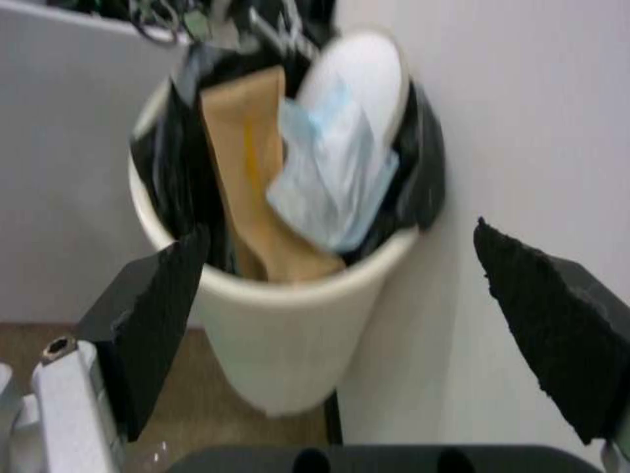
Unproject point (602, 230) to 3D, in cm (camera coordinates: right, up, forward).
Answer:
(11.7, 0.4, 13.0)

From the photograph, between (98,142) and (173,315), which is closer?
(173,315)

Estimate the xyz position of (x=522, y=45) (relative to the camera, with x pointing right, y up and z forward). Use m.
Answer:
(0.114, 0.082, 0.176)

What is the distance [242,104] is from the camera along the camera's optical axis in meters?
0.270

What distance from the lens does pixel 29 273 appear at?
524 mm

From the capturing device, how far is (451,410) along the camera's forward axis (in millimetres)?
225

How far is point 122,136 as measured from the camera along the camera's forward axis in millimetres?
454

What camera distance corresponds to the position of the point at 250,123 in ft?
0.903

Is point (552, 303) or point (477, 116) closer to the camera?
point (552, 303)

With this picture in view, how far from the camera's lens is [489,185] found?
197mm

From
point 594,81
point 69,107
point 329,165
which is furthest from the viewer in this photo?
point 69,107

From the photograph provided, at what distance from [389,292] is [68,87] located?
1.503 feet

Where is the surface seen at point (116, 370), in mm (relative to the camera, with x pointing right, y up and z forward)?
(-44, -21, 70)

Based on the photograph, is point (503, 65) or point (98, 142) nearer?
point (503, 65)

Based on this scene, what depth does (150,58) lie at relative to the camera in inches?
16.38

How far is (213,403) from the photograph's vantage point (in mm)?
560

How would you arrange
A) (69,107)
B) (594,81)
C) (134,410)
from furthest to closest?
(69,107)
(594,81)
(134,410)

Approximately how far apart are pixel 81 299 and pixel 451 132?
2.062 feet

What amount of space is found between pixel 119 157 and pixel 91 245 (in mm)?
137

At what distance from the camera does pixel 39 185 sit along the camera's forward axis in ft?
1.527

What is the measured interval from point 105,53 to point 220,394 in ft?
1.425

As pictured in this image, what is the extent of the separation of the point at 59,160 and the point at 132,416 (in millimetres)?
517

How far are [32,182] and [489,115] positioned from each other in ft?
1.929
